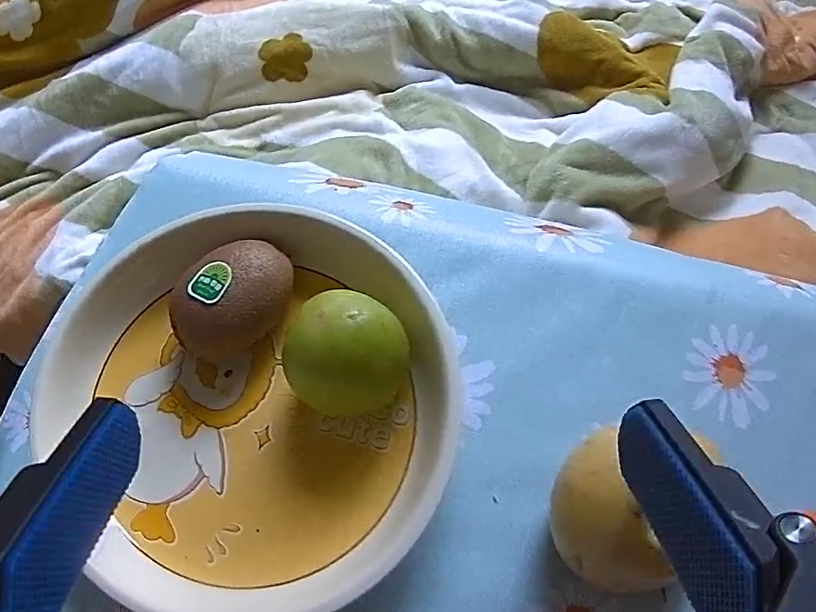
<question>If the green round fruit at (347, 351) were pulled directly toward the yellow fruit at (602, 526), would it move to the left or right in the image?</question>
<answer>right</answer>
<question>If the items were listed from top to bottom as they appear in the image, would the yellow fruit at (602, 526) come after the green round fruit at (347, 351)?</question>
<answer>yes</answer>
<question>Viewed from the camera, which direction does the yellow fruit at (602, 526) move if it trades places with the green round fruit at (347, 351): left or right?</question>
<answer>left</answer>
